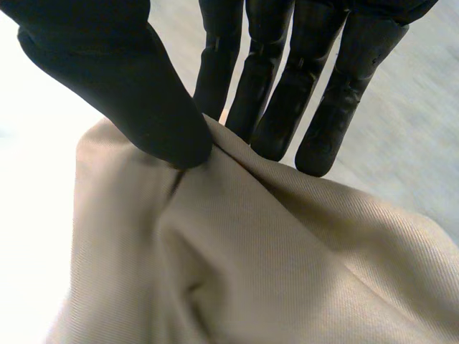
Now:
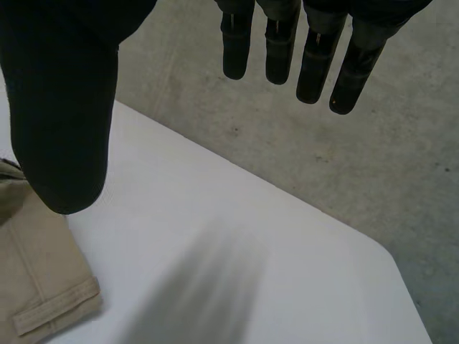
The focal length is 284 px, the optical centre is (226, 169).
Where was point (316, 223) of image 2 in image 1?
out of view
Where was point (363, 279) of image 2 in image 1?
out of view
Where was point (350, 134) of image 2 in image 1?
out of view
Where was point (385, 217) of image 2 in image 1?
out of view
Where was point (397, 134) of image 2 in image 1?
out of view
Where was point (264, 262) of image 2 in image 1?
out of view
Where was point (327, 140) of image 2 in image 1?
out of view
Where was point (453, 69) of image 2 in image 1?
out of view
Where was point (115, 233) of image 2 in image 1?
out of view
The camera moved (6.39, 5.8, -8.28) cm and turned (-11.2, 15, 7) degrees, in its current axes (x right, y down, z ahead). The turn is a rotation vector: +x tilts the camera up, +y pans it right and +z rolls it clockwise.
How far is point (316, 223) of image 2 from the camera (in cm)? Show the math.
Match in image 1: out of view, so can't triangulate
Depth by eye ≈ 60.0 cm
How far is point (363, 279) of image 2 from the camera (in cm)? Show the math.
Match in image 1: out of view, so can't triangulate
Depth by eye ≈ 48.7 cm
